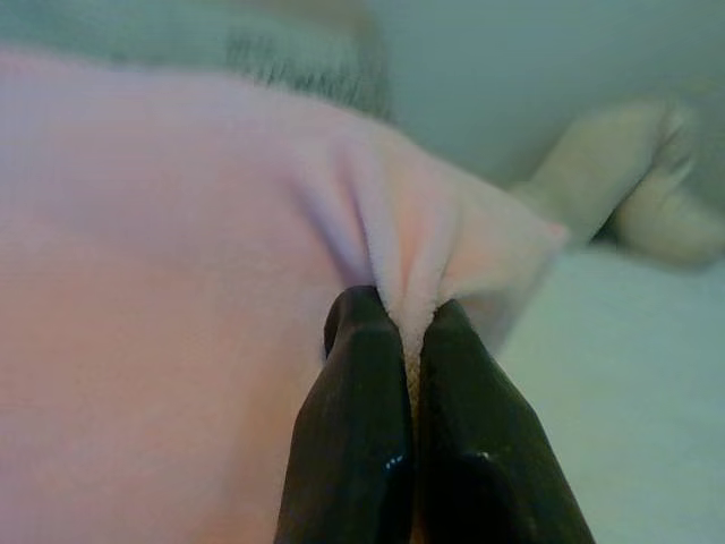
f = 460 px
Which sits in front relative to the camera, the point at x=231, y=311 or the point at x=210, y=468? The point at x=210, y=468.
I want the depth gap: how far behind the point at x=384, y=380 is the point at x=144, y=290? 3.7 centimeters.
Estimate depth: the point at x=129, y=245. 10.7 centimeters.
